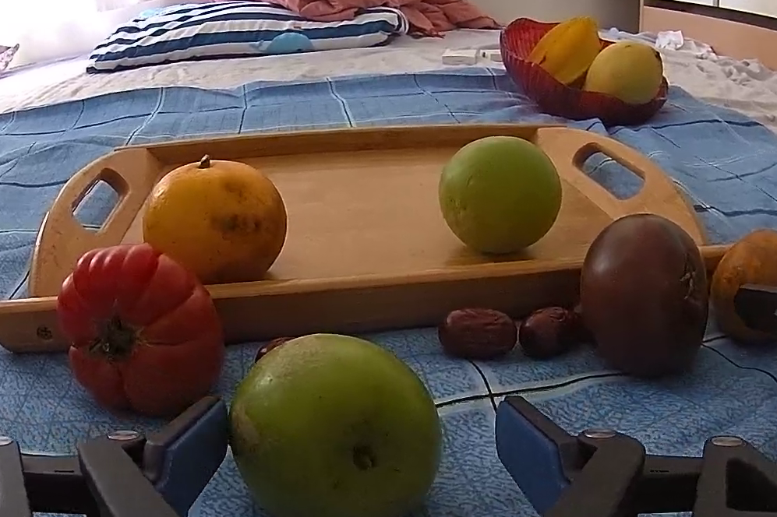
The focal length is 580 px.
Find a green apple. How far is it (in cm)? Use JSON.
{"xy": [500, 195], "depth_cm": 26.8}
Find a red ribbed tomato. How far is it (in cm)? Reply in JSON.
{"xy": [140, 339], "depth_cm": 18.6}
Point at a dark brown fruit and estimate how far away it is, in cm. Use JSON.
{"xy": [643, 292], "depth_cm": 19.4}
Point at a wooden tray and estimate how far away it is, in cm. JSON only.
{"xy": [370, 210], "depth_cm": 34.7}
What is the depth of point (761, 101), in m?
0.701
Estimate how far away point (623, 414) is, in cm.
18.9
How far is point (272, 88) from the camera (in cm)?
69.5
